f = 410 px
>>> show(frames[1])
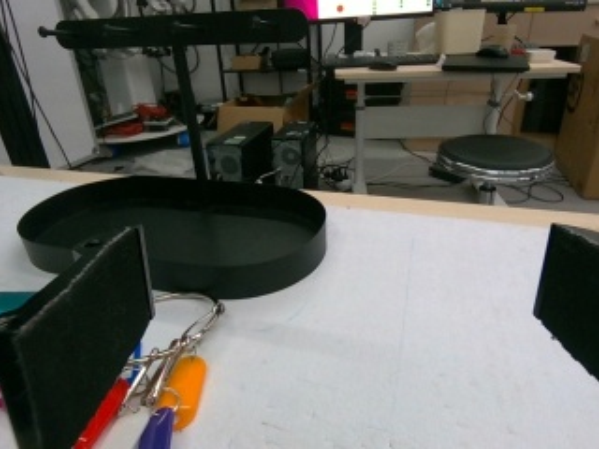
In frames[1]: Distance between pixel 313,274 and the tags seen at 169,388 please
5.7 inches

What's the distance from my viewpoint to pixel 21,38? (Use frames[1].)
88.2 inches

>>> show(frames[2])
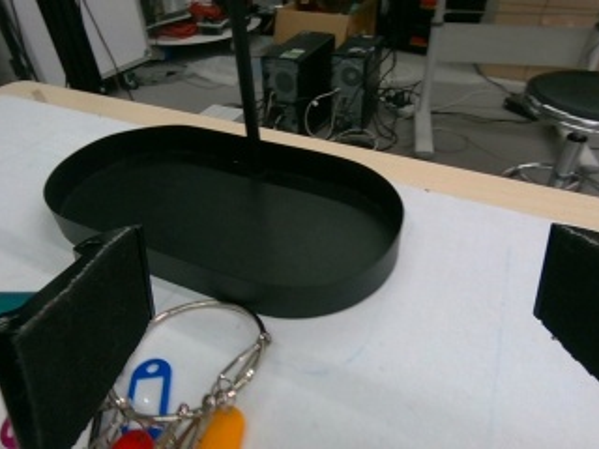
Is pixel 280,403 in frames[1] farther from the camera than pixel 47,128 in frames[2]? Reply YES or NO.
NO

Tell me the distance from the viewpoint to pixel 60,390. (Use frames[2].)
2.4 inches

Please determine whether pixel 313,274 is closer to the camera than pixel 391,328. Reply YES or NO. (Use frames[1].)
NO

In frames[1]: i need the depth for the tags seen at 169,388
9.0 inches

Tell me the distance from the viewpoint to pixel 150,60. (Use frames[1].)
133.8 inches

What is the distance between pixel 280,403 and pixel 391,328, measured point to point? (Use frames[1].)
3.6 inches

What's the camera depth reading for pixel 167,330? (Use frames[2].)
9.9 inches

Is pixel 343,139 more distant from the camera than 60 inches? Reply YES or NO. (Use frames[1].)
YES

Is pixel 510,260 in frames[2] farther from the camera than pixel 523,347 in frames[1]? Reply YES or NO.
YES

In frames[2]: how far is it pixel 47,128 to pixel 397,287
17.6 inches

